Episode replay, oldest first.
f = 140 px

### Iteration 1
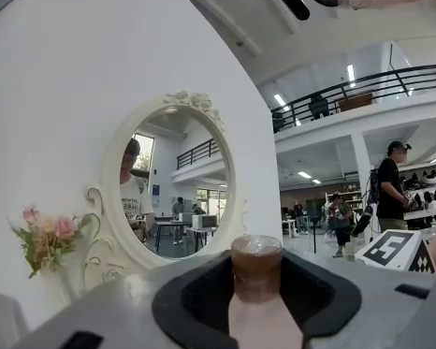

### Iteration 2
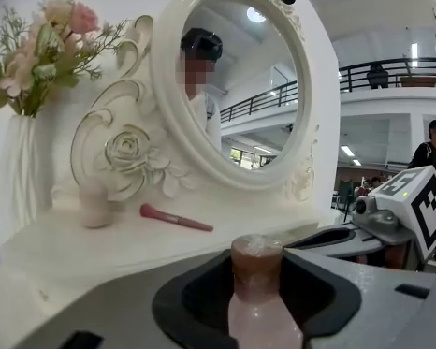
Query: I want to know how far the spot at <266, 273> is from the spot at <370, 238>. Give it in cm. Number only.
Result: 10
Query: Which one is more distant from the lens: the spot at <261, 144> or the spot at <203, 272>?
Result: spot at <261, 144>
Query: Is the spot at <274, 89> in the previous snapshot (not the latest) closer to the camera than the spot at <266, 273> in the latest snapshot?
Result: No.
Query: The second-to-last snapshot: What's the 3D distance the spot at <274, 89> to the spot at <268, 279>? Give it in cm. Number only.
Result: 527
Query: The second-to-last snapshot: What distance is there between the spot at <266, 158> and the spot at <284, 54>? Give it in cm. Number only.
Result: 404
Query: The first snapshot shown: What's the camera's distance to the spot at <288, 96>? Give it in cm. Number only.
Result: 414
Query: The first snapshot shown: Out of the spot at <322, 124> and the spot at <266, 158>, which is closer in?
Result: spot at <266, 158>
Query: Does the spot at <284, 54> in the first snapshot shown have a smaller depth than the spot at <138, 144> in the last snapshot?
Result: No.
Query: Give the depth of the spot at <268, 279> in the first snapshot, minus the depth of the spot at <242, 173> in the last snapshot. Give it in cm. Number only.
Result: -22
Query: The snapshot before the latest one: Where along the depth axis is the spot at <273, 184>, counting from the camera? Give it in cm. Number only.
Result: 103
